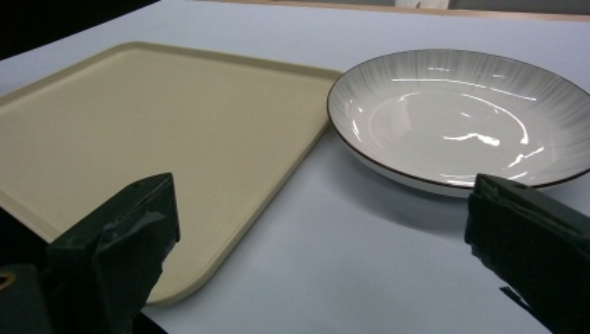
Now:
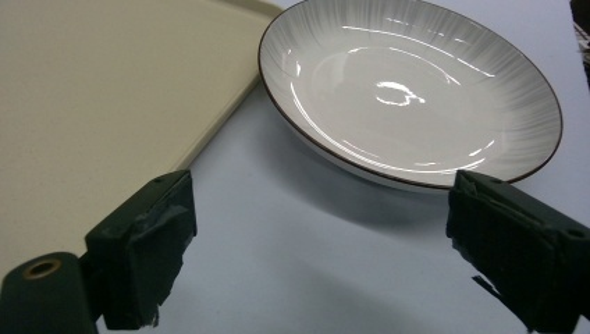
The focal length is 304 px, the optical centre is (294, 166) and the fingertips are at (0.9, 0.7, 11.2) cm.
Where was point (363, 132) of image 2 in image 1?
[418, 157]
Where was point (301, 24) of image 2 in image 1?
[358, 81]
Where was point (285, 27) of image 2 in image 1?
[346, 84]
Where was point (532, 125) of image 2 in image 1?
[583, 139]
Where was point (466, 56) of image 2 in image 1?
[512, 89]
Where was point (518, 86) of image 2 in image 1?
[567, 108]
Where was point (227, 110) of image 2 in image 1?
[304, 149]
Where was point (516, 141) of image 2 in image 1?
[567, 154]
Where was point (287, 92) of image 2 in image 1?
[351, 132]
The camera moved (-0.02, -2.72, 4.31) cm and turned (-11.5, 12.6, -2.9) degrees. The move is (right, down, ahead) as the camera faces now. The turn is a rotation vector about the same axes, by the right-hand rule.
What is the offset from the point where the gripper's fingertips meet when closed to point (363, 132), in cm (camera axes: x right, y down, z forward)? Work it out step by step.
In image 1: (418, 157)
Lens distortion: small
Without the rotation = (418, 157) rotated by (11.5, -12.6, 2.9) degrees = (349, 102)
Shift in y = 102 - 132 = -30 px
Pixels from centre = 102 - 166 = -64 px
Depth = (focal length * move down - pixels from centre * move ahead) / shift = (304 * (-2.72) - (-64) * 4.31) / (-30) = (-826.88 - (-275.84)) / (-30) = -551.04 / (-30) = 18.4 cm
Right of the camera = (x - centre x) * depth / focal length = (363 - 294) * 18.4 / 304 = 4.2 cm
Down from the camera = (y - centre y) * depth / focal length = (132 - 166) * 18.4 / 304 = -2.1 cm
From the fingertips = (right, down, depth) - fingertips = (4.2, -2.1, 18.4) - (0.9, 0.7, 11.2) = (3.3, -2.8, 7.2) cm
If I closed now, would that point be between the fingertips? no
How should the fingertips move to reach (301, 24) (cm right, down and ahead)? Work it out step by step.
In image 1: (358, 81)
Lens distortion: small
Without the rotation = (358, 81) rotated by (11.5, -12.6, 2.9) degrees = (298, 15)
Shift in y = 15 - 24 = -9 px, too small to triangulate
Estimated depth ~ 21.5 cm
Right of the camera = (x - centre x) * depth / focal length = (301 - 294) * 21.5 / 304 = 0.5 cm
Down from the camera = (y - centre y) * depth / focal length = (24 - 166) * 21.5 / 304 = -10.0 cm
From the fingertips = (right, down, depth) - fingertips = (0.5, -10.0, 21.5) - (0.9, 0.7, 11.2) = (-0.4, -10.7, 10.3) cm
If I closed now, would that point be between the fingertips? no
